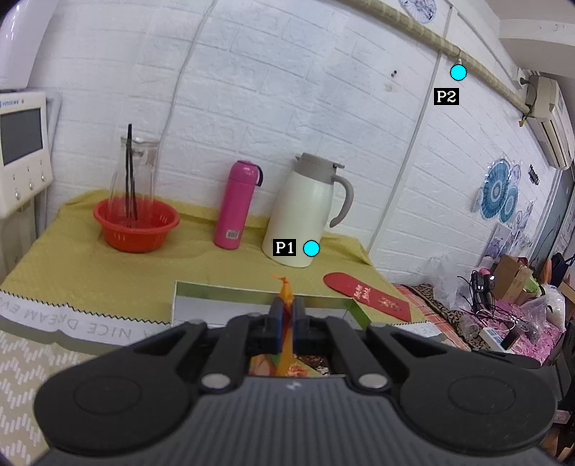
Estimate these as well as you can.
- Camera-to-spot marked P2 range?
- Somewhere near 677 millimeters.
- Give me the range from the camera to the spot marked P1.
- I'd say 635 millimeters.
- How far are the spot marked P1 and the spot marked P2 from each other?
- It's about 813 millimeters.
